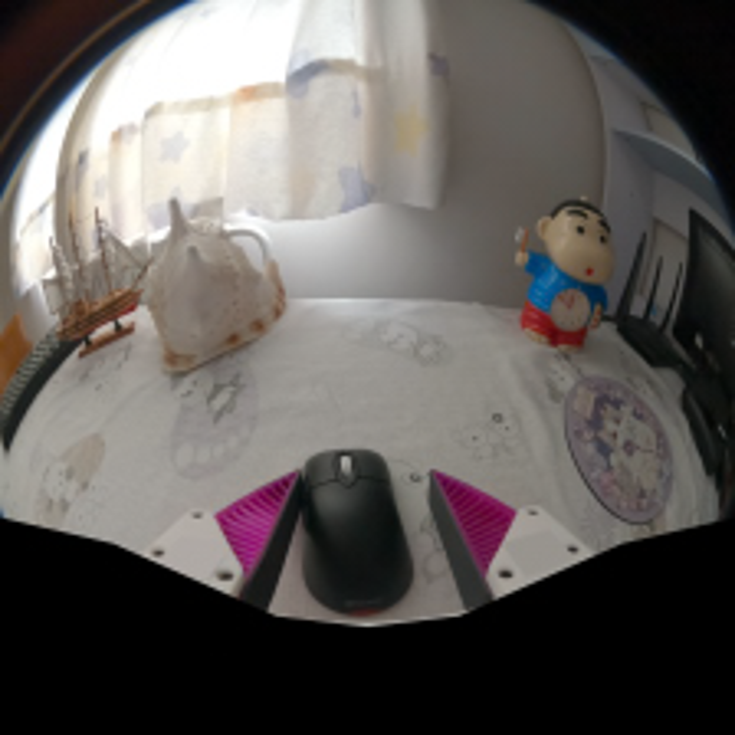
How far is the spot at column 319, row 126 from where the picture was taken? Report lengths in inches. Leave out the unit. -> 13.2
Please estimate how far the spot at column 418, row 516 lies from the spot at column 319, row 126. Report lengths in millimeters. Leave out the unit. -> 534
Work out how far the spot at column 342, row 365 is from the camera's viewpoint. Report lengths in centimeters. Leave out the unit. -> 31.2
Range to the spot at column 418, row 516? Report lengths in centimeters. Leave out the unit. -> 18.5
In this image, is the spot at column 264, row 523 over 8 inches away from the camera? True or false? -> false
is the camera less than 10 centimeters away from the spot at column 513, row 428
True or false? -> false
